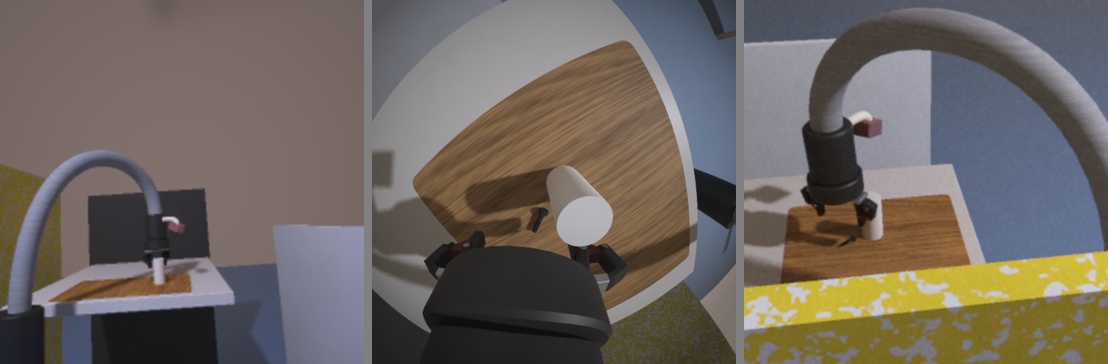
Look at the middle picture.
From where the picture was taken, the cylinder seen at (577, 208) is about 83 millimeters away.
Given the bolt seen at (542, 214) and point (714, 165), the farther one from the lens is point (714, 165).
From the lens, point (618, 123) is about 141 millimeters away.
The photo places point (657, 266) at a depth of 218 millimeters.
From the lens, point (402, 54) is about 250 millimeters away.
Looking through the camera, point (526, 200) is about 153 millimeters away.
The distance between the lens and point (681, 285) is 343 millimeters.
